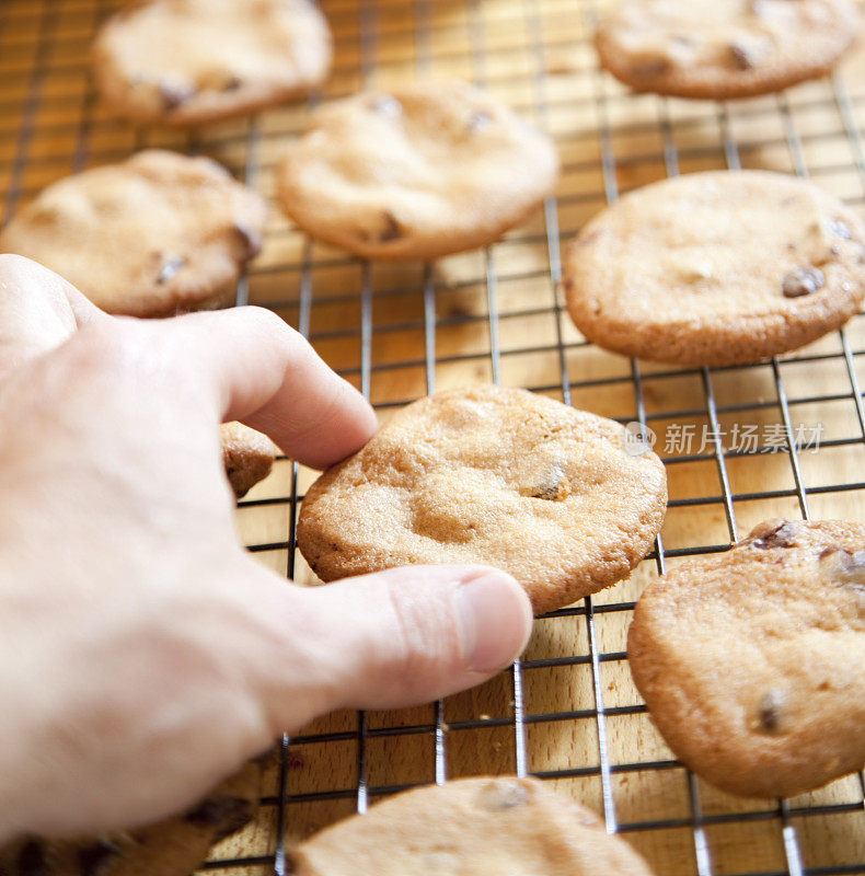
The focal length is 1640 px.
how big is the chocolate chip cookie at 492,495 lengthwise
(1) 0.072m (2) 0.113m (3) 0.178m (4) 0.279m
1
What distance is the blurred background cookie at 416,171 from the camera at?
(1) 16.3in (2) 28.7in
1
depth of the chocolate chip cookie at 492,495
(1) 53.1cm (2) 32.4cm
2
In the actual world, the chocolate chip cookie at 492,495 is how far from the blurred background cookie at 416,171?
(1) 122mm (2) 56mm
1
